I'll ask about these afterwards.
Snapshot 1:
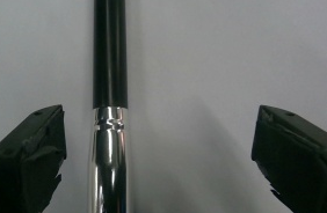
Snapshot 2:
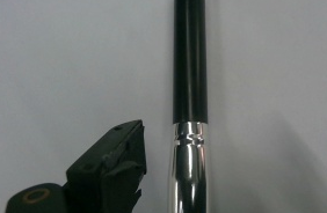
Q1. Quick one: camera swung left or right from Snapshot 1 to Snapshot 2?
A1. left

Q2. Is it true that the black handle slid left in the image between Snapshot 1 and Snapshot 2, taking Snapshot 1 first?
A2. no

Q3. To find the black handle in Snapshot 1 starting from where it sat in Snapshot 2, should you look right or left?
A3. left

